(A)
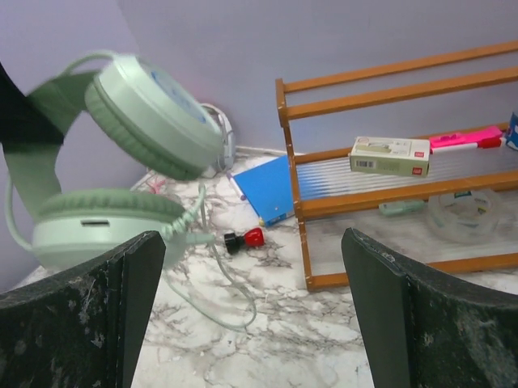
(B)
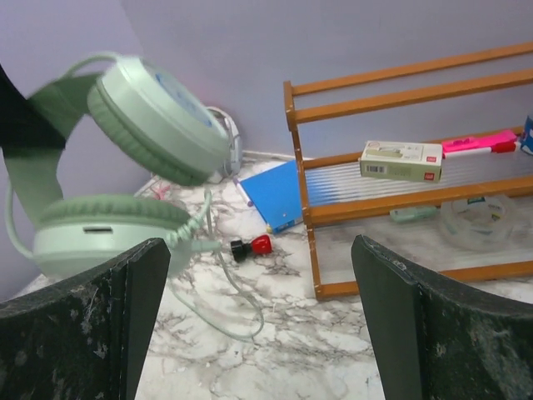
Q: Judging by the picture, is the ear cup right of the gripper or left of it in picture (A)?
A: left
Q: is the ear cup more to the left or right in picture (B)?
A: left
